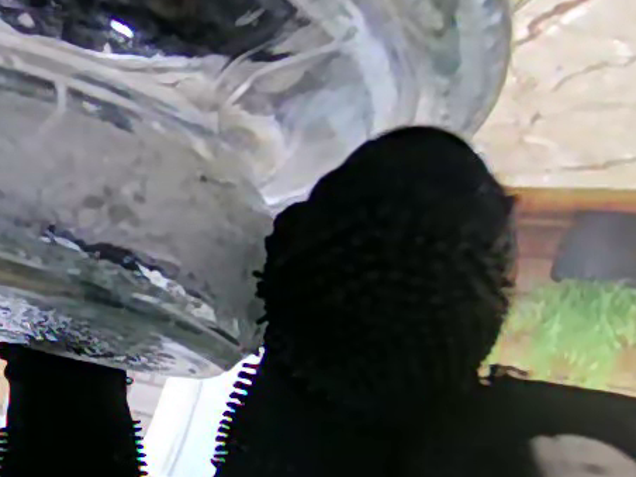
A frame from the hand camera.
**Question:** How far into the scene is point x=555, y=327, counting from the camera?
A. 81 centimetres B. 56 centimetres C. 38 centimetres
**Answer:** B. 56 centimetres

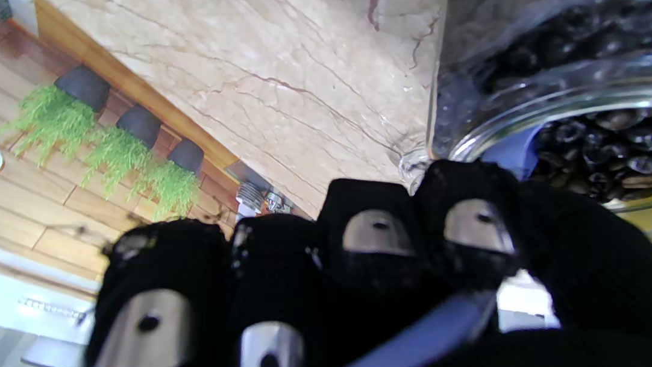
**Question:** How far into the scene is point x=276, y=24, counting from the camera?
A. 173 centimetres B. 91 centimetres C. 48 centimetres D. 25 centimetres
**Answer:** D. 25 centimetres

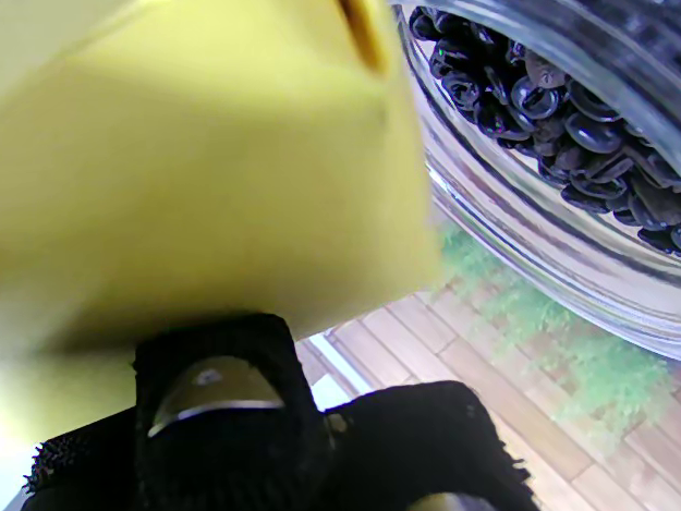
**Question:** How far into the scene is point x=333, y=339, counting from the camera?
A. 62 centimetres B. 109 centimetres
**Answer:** A. 62 centimetres

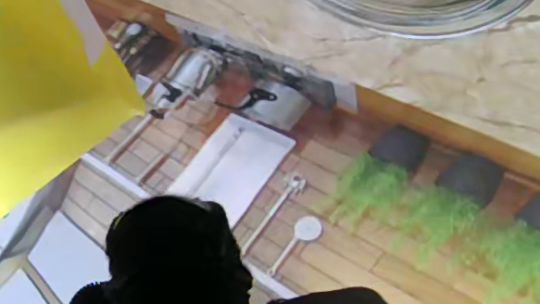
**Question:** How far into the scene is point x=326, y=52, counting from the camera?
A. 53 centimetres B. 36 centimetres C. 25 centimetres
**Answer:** A. 53 centimetres

